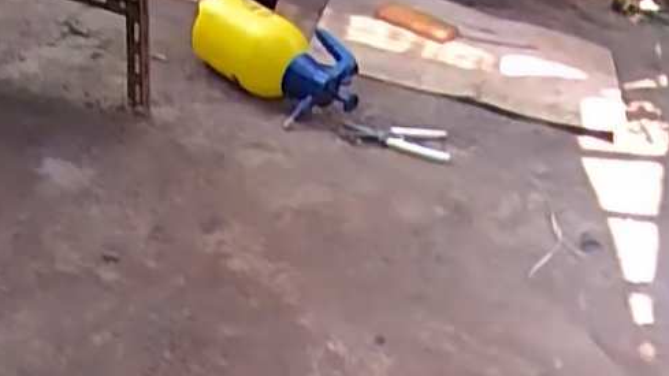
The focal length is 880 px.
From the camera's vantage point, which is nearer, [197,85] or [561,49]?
[197,85]

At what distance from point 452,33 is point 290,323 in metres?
0.93

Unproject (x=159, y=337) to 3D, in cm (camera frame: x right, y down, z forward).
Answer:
(-19.1, 16.2, 94.7)

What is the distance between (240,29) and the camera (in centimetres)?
145.6

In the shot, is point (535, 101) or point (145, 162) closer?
point (145, 162)

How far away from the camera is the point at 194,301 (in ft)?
3.29

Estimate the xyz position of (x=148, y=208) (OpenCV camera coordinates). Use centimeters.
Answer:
(-24.0, 2.6, 112.4)

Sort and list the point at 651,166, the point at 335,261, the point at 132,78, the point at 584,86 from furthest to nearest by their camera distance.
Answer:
the point at 584,86 → the point at 651,166 → the point at 132,78 → the point at 335,261

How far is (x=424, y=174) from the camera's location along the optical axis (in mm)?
1316

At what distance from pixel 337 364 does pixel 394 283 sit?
0.18m

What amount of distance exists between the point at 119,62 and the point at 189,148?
0.24 meters

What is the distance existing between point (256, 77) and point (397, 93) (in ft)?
0.78

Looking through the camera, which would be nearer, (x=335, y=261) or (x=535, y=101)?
(x=335, y=261)

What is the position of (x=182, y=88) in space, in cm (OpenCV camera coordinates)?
(-24.8, -16.3, 142.6)

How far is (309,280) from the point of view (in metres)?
1.10

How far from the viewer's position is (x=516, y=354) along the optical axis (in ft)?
3.31

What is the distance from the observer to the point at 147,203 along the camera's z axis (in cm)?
114.1

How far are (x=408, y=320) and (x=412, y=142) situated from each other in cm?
40.8

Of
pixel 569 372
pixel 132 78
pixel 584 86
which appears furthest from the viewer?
pixel 584 86

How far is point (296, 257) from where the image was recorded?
112.1cm

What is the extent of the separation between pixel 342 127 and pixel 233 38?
26.5cm

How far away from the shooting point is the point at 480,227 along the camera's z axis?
1206 millimetres

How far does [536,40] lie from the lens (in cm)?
175.9
